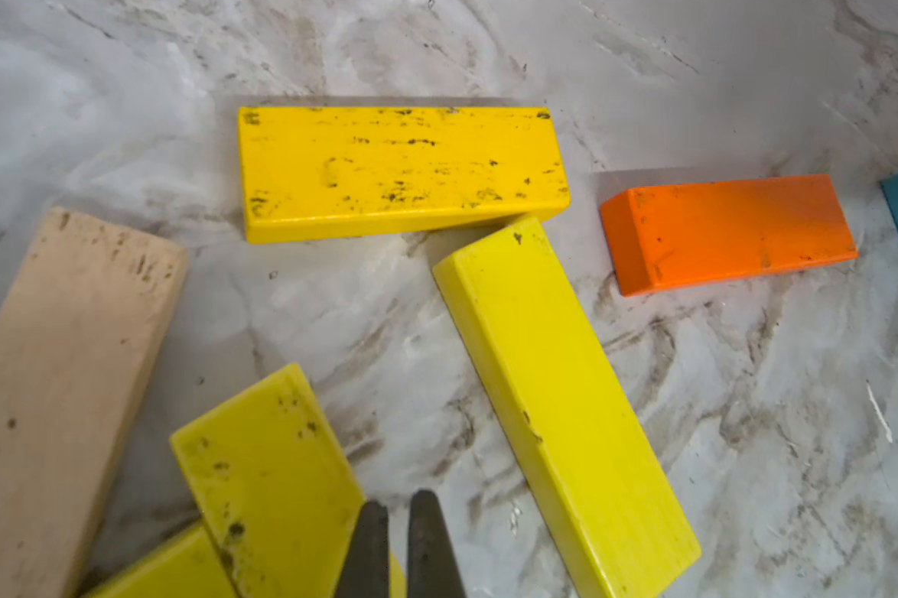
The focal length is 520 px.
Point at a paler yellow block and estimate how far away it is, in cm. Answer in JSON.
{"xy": [584, 454], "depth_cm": 12.4}
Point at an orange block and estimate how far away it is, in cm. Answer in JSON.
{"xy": [707, 231], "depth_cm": 15.7}
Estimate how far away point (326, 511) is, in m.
0.105
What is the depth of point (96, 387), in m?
0.101
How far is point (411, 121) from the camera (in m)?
0.137
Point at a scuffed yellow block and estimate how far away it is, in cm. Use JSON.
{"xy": [268, 473], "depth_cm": 10.4}
